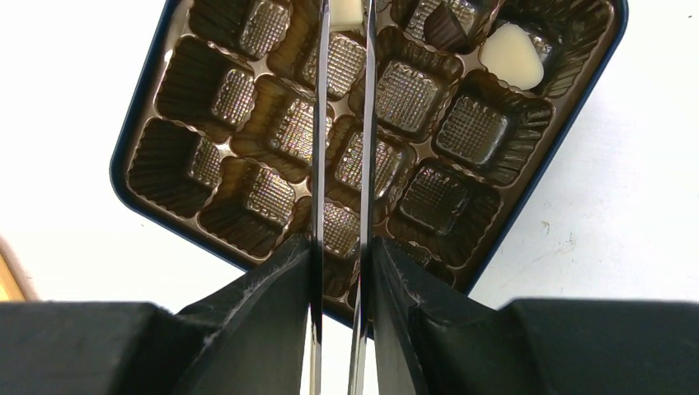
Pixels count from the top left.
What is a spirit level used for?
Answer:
A spirit level is used to check whether a surface is perfectly horizontal or vertical.
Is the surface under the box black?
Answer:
No, the surface under the box is white.
delta depth the spot at pixel <345, 89> vs the spot at pixel <569, 81>? [centimetres]
Answer:
5.2 cm.
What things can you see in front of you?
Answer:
I can see a dark box with a brown compartment tray, a few small pale and dark pieces, my gripper's fingers, and part of a yellowish-orange object at the left edge.
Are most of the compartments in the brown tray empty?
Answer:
Yes, most of the compartments are empty.
Work out how far the dark blue box located at <139, 202> is from the camera's viewpoint. [centimetres]
Answer:
17.9 cm.
